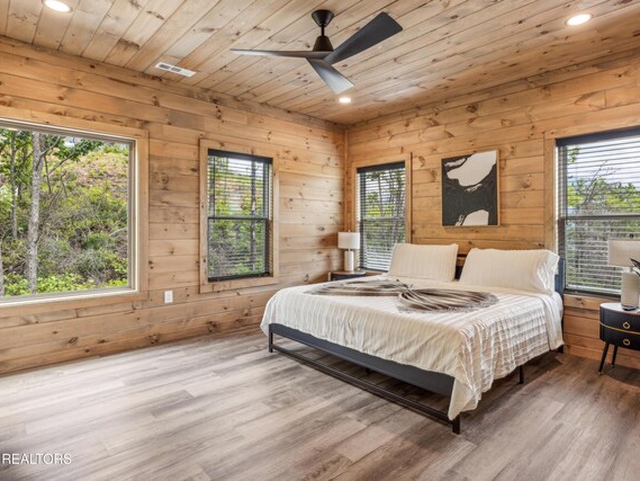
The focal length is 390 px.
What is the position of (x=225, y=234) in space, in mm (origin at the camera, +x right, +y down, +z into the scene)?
(-1083, -65, 4470)

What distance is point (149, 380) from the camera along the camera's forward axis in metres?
3.00

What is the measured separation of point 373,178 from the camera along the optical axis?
17.6ft

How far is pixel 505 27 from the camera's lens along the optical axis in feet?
9.32

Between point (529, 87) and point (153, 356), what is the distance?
4.41 m

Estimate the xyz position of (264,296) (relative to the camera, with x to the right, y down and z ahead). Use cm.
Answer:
(-67, 69, 475)

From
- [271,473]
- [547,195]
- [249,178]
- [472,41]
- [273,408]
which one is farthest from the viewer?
[249,178]

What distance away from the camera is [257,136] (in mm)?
4653

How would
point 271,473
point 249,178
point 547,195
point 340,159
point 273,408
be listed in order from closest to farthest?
point 271,473 → point 273,408 → point 547,195 → point 249,178 → point 340,159

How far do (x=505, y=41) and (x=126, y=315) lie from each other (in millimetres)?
4096

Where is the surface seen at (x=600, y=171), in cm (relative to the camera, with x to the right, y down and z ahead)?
(252, -62, 341)

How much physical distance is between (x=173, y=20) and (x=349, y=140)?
3152 mm

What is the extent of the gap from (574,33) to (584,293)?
2.20m

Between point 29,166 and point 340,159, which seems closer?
point 29,166

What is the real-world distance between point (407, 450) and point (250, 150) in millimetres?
3577

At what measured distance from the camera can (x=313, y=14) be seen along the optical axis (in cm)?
267

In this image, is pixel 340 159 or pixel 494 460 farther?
pixel 340 159

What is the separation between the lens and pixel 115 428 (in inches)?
90.0

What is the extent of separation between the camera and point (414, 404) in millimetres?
2460

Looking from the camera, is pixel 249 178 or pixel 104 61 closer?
pixel 104 61

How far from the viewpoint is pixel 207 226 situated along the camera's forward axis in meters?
4.26

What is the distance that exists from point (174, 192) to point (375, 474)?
10.6 ft

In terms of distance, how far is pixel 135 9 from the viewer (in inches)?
106
